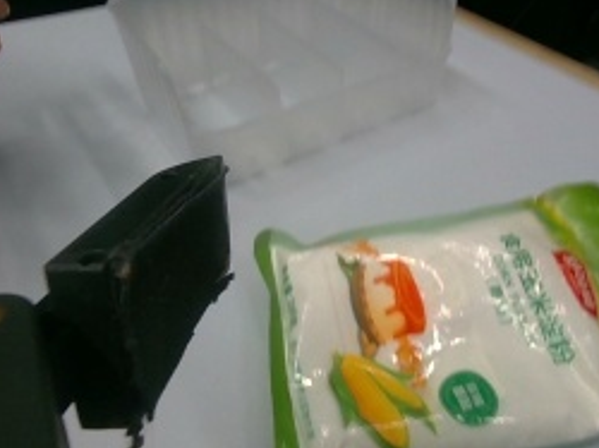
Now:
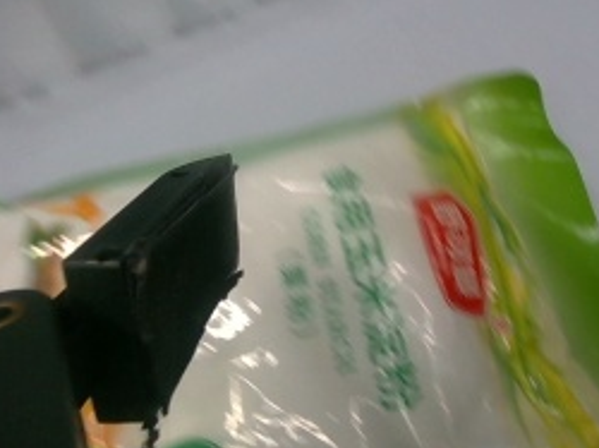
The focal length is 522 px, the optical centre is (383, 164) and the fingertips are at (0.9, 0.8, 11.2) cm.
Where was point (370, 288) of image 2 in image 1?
[537, 299]
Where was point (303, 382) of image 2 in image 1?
[510, 348]
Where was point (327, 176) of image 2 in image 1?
[504, 238]
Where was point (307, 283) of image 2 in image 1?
[504, 296]
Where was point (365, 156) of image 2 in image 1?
[518, 229]
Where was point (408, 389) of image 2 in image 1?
[566, 353]
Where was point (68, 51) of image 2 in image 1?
[285, 150]
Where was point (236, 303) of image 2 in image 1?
[468, 305]
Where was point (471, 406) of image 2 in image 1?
out of view
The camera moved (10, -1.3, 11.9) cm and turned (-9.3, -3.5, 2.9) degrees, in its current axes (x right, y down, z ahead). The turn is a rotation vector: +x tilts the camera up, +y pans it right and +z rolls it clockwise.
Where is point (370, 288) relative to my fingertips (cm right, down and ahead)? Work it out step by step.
In image 1: (537, 299)
Lens distortion: small
Without the rotation = (537, 299) rotated by (9.3, 3.5, -2.9) degrees = (572, 205)
Parallax in x = 572 - 370 = 202 px
Pixels from centre = 572 - 383 = 189 px
Depth = (focal length · move right - pixels from centre · move ahead) / parallax = (522 · 10 - 189 · 11.9) / 202 = (5220 - 2249.1) / 202 = 2970.9 / 202 = 14.7 cm
Right of the camera = (x - centre x) · depth / focal length = (370 - 383) · 14.7 / 522 = -0.4 cm
Down from the camera = (y - centre y) · depth / focal length = (288 - 164) · 14.7 / 522 = 3.5 cm
Offset = (right, down, depth) - fingertips = (-0.4, 3.5, 14.7) - (0.9, 0.8, 11.2) = (-1.3, 2.7, 3.5) cm
Is that point where the fingertips would close? no
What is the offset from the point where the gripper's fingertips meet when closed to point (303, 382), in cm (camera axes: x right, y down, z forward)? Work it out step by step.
In image 1: (510, 348)
Lens distortion: small
Without the rotation = (510, 348) rotated by (9.3, 3.5, -2.9) degrees = (545, 252)
Parallax in x = 545 - 303 = 242 px
Pixels from centre = 545 - 383 = 162 px
Depth = (focal length · move right - pixels from centre · move ahead) / parallax = (522 · 10 - 162 · 11.9) / 242 = (5220 - 1927.8) / 242 = 3292.2 / 242 = 13.6 cm
Right of the camera = (x - centre x) · depth / focal length = (303 - 383) · 13.6 / 522 = -2.1 cm
Down from the camera = (y - centre y) · depth / focal length = (382 - 164) · 13.6 / 522 = 5.7 cm
Offset = (right, down, depth) - fingertips = (-2.1, 5.7, 13.6) - (0.9, 0.8, 11.2) = (-3.0, 4.9, 2.4) cm
Is that point where the fingertips would close? no
